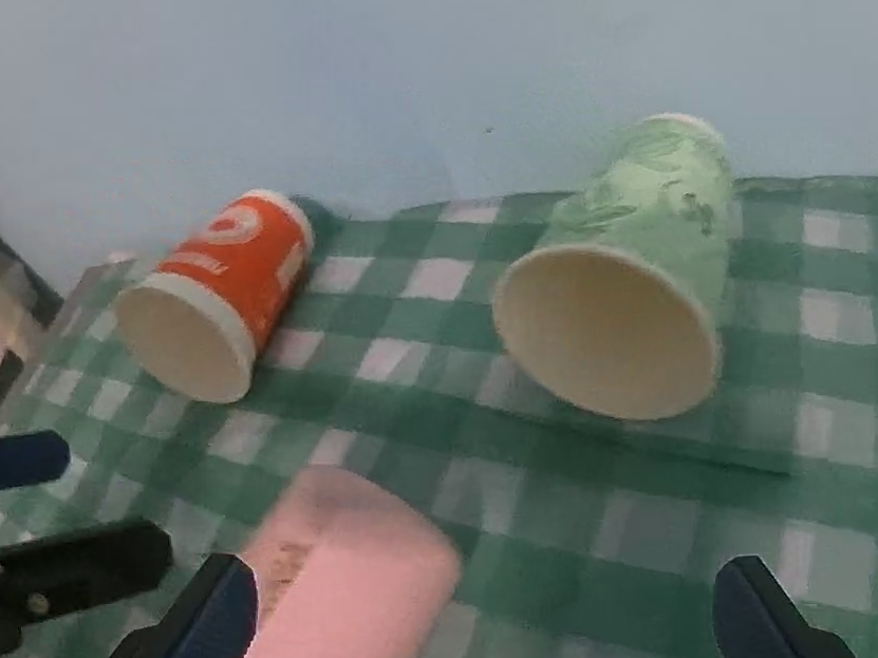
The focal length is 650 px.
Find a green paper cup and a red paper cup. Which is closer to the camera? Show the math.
Green paper cup: pixel (609, 312), depth ≈ 25.2 cm
Red paper cup: pixel (198, 321), depth ≈ 30.5 cm
Comparison: 25.2 < 30.5
Closer to the camera: green paper cup
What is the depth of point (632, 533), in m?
0.236
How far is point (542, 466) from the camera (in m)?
0.265
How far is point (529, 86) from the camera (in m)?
0.312
